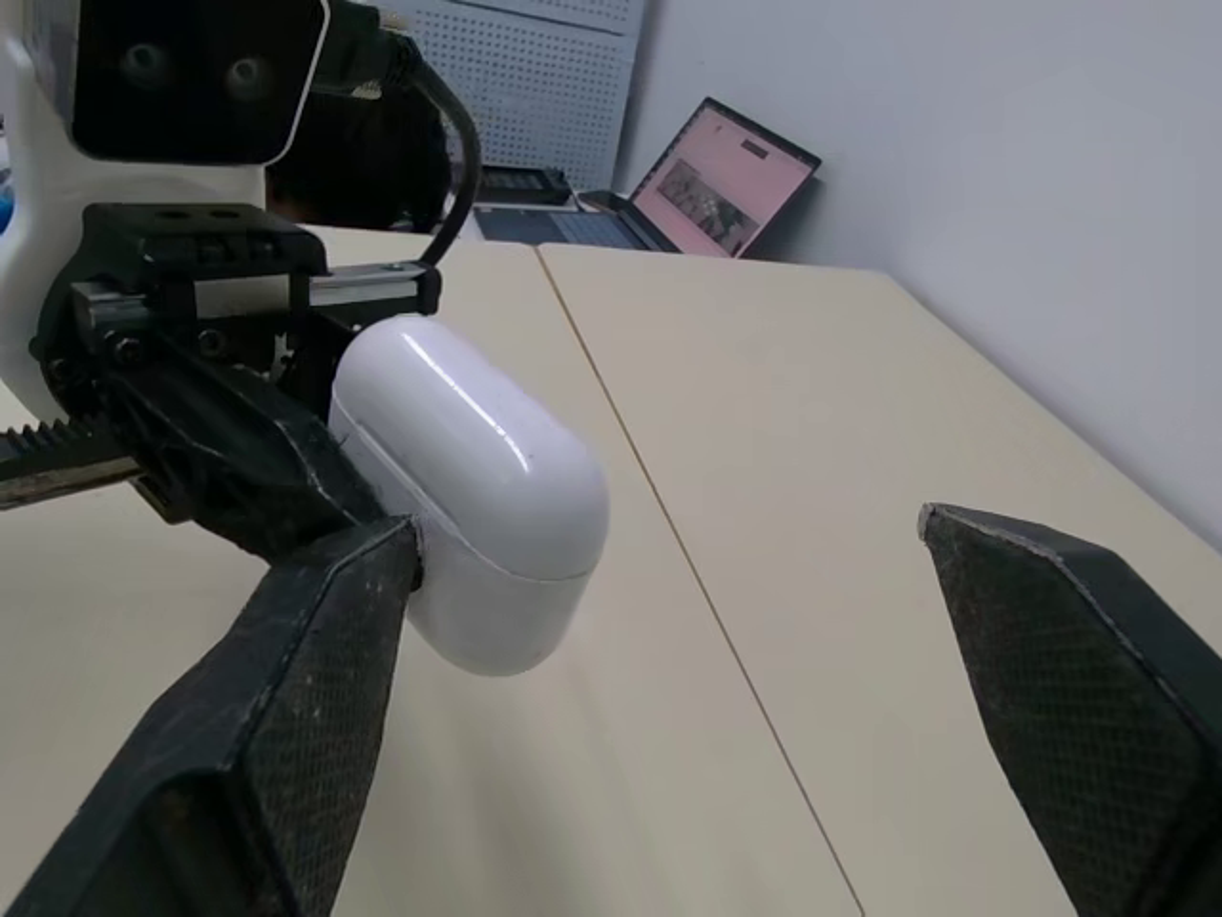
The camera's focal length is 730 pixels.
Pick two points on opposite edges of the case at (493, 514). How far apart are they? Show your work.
Actual span ≈ 5.6 cm
Opposite edges: (411, 316), (551, 653)
Span in pixels = sqrt((551 - 411)^2 + (653 - 316)^2) = 365 px
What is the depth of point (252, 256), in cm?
13.9
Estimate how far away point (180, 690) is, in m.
0.061
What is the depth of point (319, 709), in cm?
6.8
